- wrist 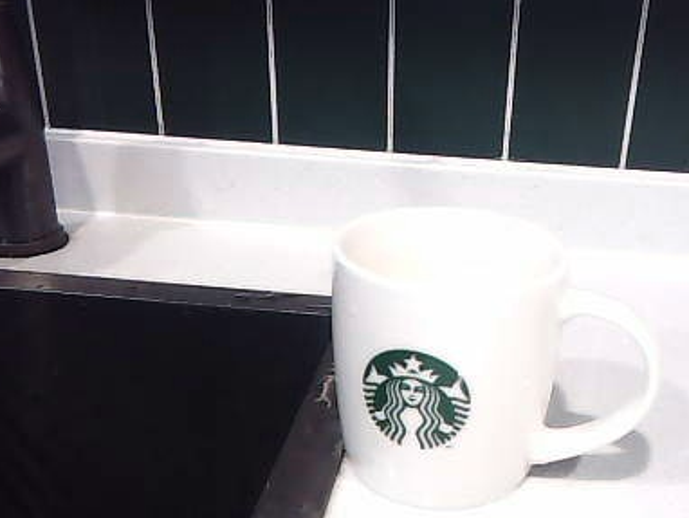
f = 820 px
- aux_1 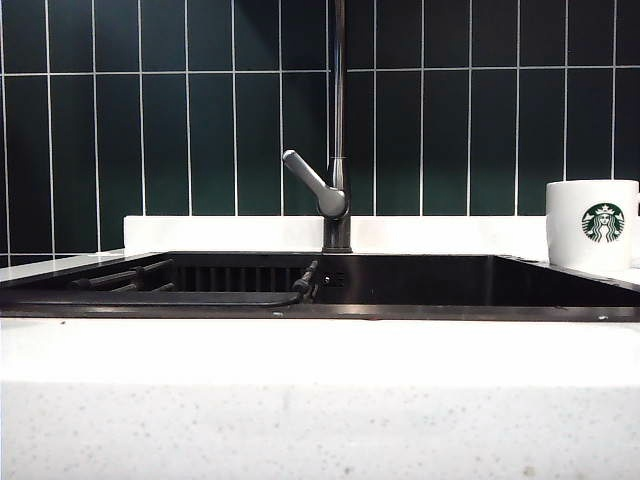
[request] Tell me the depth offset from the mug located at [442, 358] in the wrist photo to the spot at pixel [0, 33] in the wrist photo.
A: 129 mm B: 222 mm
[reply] B
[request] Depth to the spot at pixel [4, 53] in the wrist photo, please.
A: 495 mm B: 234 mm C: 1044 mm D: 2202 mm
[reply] A
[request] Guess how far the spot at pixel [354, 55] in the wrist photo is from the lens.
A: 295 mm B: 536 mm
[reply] B
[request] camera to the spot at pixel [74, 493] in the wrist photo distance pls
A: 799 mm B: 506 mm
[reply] B
